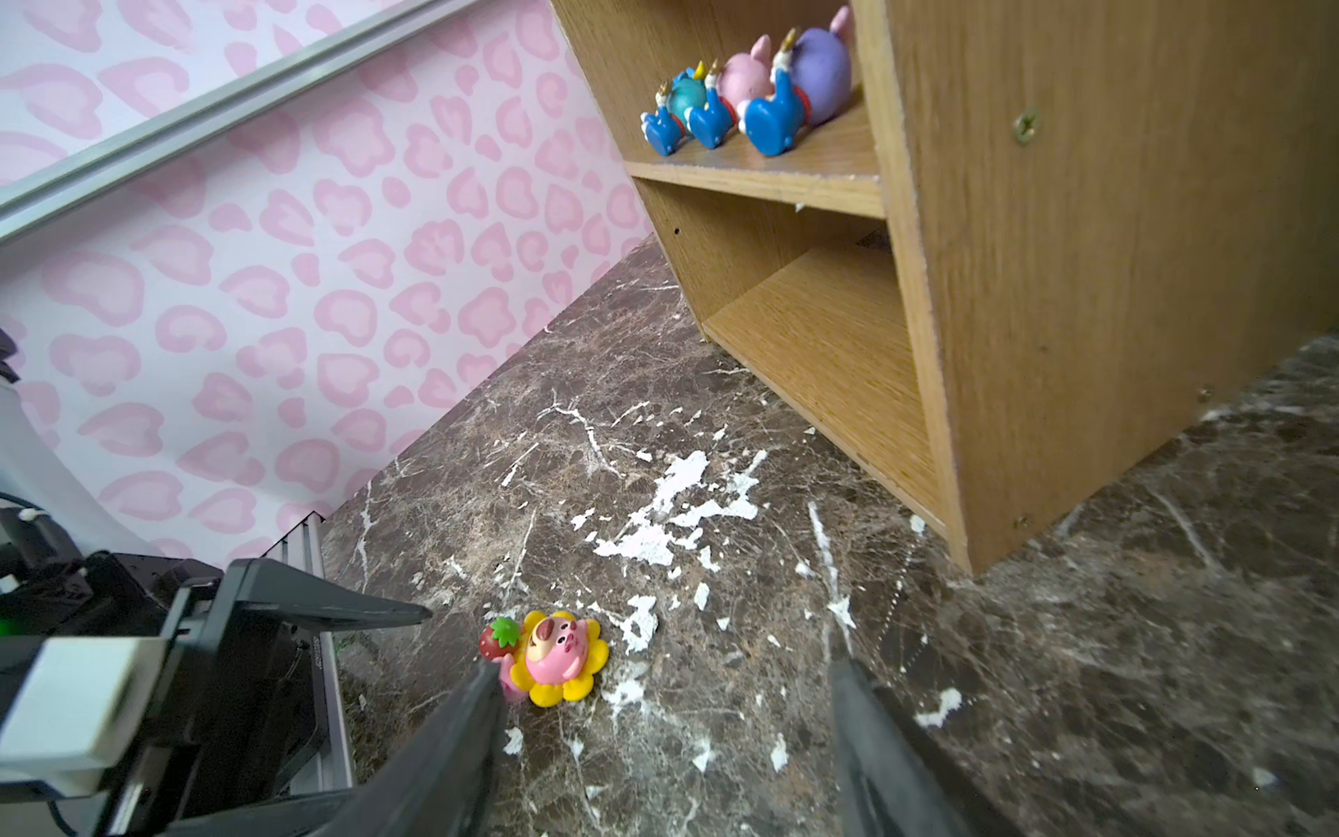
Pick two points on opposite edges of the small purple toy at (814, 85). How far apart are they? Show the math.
Real size ≈ 3.1 cm
Opposite edges: (773, 58), (842, 105)
Apparent size = √((842 - 773)² + (105 - 58)²) = 83 px
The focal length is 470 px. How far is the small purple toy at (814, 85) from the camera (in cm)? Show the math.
Depth = focal length · real size / apparent size = 470 · 3.1 / 83 = 17.6 cm
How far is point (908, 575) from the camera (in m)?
0.23
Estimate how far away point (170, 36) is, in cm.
49.7
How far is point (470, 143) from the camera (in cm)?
68.8
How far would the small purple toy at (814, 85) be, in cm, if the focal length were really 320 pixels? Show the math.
Depth = focal length · real size / apparent size = 320 · 3.1 / 83 = 12.0 cm
